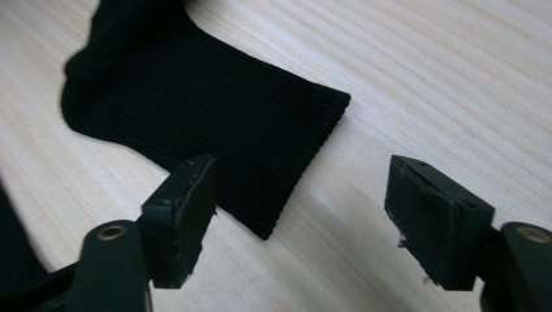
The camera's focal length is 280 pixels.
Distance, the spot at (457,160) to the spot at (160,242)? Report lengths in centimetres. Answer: 12.3
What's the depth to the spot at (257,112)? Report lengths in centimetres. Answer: 13.8
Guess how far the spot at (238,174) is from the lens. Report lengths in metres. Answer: 0.132
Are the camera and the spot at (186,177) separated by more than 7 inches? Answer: No.
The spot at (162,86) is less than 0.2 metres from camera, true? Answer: Yes.
